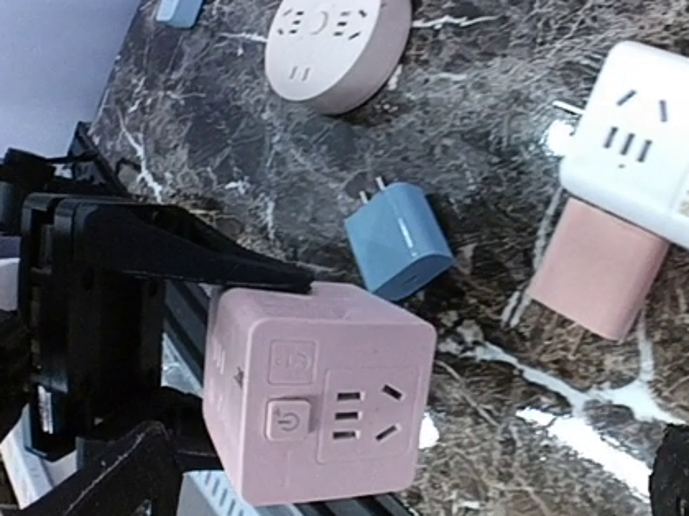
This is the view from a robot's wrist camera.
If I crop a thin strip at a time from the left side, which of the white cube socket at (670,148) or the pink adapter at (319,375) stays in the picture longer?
The white cube socket.

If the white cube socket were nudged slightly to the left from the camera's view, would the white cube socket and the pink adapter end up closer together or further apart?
Closer together.

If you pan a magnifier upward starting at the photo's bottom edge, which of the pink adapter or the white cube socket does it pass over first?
The pink adapter.

